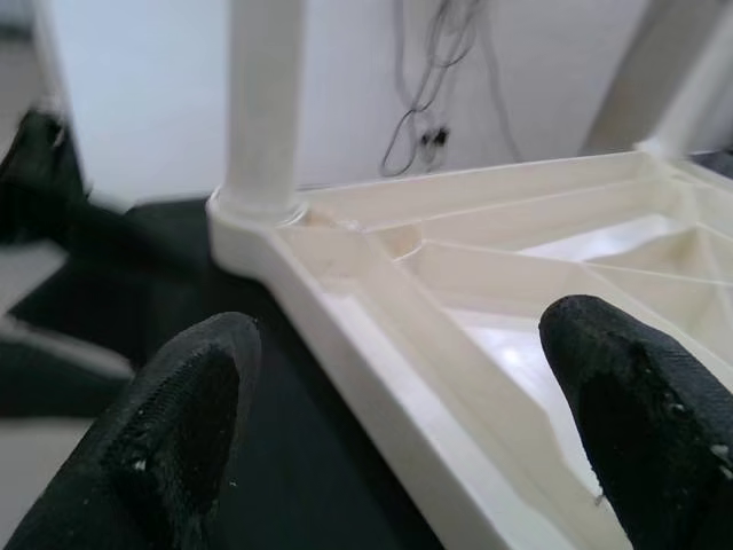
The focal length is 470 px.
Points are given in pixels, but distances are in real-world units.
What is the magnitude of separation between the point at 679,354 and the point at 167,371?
7.6cm

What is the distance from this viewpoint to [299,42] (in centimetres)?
23.5

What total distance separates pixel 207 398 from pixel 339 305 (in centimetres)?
12.7

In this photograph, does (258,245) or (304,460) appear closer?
(304,460)

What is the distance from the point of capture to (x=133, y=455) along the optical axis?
0.058 m

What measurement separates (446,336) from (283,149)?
0.138 metres

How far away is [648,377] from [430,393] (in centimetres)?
11.6

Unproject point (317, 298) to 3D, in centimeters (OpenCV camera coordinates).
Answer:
(-2.3, 1.3, 19.9)

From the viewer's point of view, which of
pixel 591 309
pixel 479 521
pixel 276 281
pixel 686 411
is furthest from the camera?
pixel 276 281

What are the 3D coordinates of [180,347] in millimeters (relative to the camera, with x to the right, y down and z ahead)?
(-32, 13, 77)

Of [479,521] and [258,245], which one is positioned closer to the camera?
[479,521]

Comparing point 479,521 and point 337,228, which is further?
point 337,228

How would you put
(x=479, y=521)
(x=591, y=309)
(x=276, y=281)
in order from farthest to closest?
(x=276, y=281) → (x=479, y=521) → (x=591, y=309)

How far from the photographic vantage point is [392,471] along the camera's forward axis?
0.583 feet

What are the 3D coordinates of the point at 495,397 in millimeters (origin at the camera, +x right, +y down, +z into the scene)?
(48, 50, 180)

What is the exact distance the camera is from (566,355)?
0.091 meters

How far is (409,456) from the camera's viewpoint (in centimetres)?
16.1

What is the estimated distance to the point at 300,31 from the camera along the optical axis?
0.765ft

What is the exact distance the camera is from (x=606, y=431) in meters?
0.078

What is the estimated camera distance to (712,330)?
0.255m

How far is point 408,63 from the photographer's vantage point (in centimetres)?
86.9

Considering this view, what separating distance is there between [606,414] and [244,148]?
0.702ft

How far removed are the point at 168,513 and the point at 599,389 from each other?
0.229 feet
